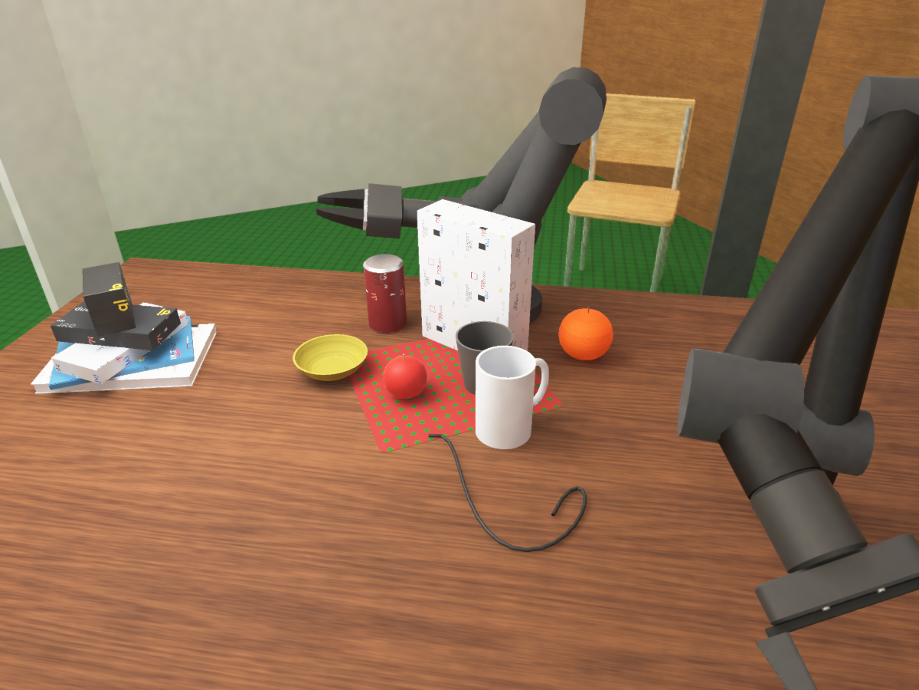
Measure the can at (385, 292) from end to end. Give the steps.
Actual span ≈ 13.2 cm
Endpoints: (382, 255), (389, 333)
Span in the image = √((389 - 382)² + (333 - 255)²) = 78 px
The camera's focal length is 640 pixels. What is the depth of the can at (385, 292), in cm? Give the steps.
Depth = focal length × actual span / span in the image = 640 × 13.2 / 78 = 108.3 cm
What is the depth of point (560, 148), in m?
0.96
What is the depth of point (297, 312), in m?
1.16
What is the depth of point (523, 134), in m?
1.00
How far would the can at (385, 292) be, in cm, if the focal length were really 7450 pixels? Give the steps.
Depth = focal length × actual span / span in the image = 7450 × 13.2 / 78 = 1260.8 cm
